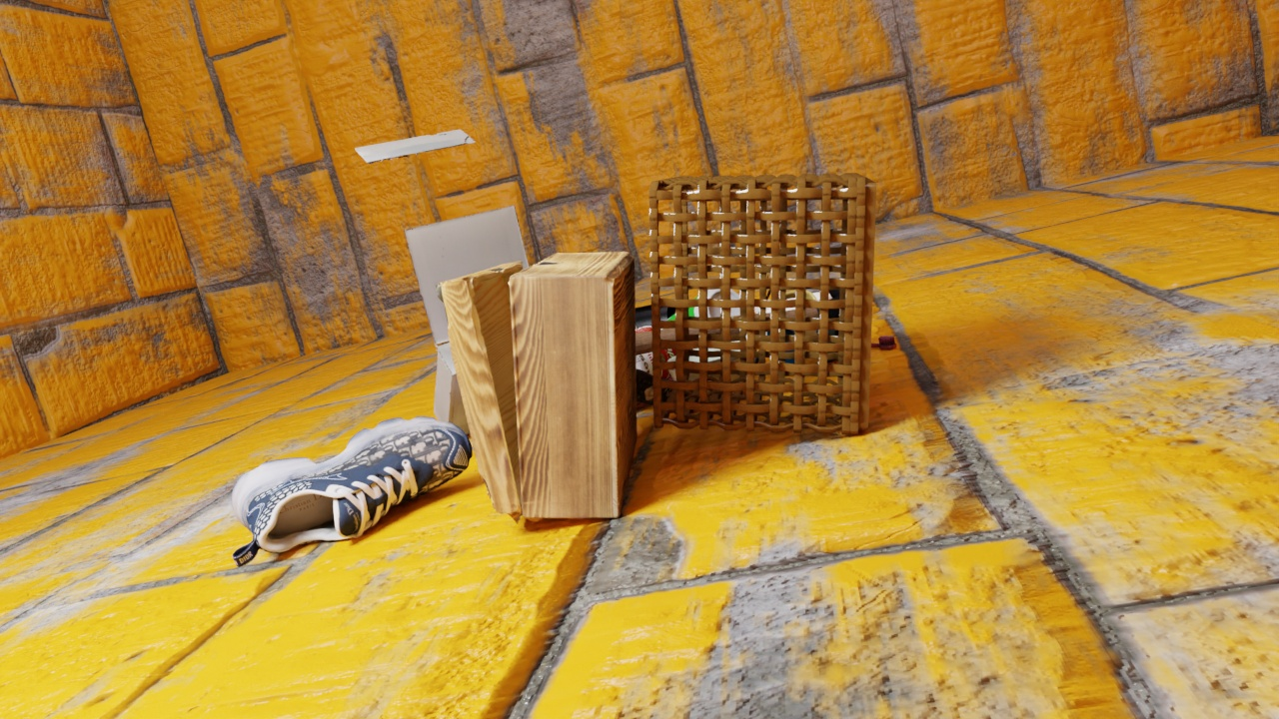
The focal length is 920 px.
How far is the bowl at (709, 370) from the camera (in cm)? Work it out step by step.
Edges: (660, 374), (745, 374)
True size: about 11.2 cm
Size in the image = 745 - 660 = 85 px
Distance = focal length * true size / size in the image = 920 * 11.2 / 85 = 121.2 cm
